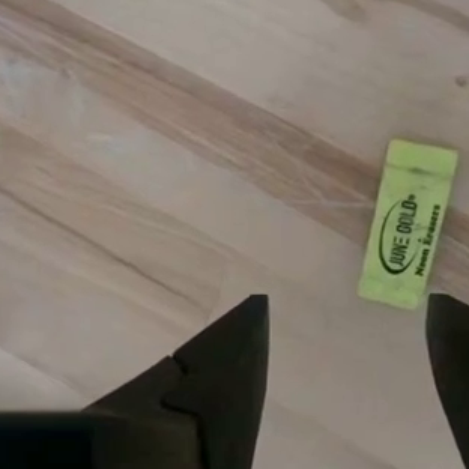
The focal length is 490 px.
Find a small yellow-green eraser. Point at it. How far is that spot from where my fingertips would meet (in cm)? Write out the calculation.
Where the fingertips would meet: pixel (347, 313), depth ≈ 10.9 cm
Small yellow-green eraser: pixel (420, 166), depth ≈ 13.8 cm
Ahead = object depth - fingertip depth = 13.8 - 10.9 = 2.9 cm
Right of the fingertips ≈ 2.4 cm
Down from the fingertips ≈ -3.7 cm
Straight-line distance = √(ahead² + right² + down²) = √(2.9² + 2.4² + (-3.7)²) = 5.3 cm
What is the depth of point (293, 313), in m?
0.17
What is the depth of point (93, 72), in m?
0.16
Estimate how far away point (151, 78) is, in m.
0.15
